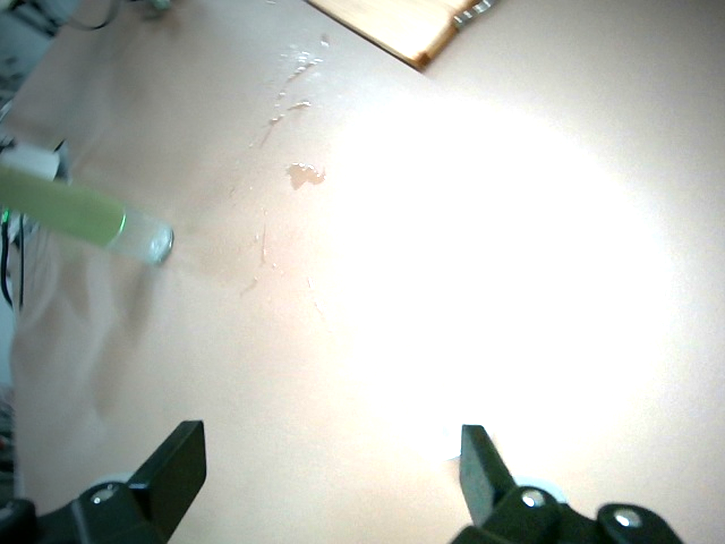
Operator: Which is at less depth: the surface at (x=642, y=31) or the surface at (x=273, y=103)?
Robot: surface at (x=642, y=31)
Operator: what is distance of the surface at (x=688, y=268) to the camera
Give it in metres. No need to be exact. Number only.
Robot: 0.32
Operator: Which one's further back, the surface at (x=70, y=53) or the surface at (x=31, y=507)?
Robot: surface at (x=70, y=53)
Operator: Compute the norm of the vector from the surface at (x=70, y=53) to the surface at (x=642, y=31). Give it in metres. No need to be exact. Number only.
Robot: 1.51
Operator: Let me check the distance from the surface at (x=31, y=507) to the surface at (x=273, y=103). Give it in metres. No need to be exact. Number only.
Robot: 0.65
